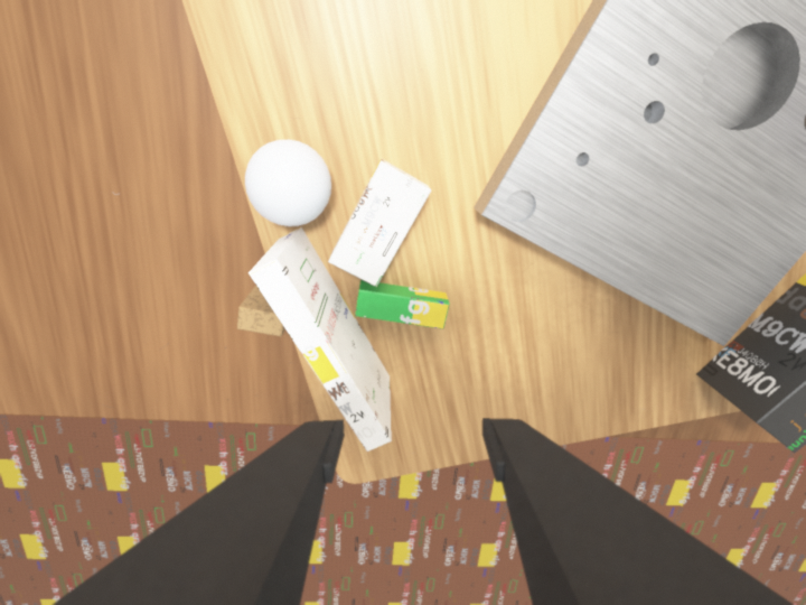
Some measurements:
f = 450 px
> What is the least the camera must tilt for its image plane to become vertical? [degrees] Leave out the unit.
68
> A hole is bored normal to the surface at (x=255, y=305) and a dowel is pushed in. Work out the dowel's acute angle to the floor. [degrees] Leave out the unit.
2
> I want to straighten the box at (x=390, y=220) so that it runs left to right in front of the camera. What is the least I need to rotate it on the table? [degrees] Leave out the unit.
61
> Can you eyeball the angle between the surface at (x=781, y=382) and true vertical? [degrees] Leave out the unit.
0
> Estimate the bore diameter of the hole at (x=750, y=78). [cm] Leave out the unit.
5
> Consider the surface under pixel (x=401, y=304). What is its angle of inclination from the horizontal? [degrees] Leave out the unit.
1
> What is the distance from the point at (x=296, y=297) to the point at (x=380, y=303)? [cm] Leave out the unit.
7
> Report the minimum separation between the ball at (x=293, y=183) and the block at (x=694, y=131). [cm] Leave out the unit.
8
